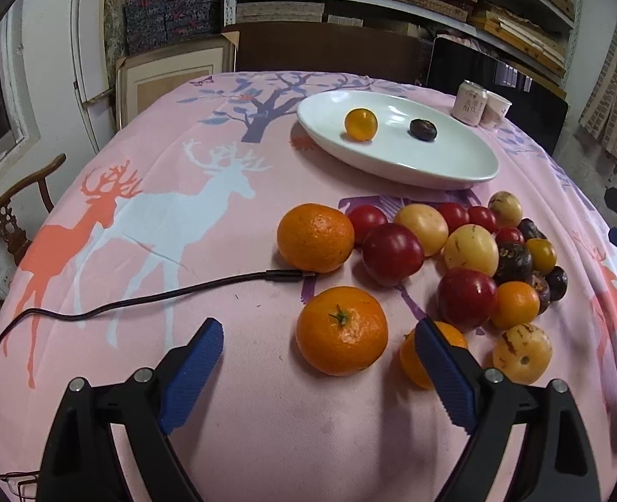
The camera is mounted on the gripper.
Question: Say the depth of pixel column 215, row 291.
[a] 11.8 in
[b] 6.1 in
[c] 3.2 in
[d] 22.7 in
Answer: b

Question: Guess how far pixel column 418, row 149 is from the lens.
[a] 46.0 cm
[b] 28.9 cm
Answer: b

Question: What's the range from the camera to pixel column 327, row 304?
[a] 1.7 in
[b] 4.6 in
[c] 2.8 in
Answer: b

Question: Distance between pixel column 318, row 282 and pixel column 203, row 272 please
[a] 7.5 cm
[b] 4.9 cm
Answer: a

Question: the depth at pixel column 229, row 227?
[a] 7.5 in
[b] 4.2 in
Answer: a

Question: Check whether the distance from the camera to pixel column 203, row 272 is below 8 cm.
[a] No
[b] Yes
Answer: a

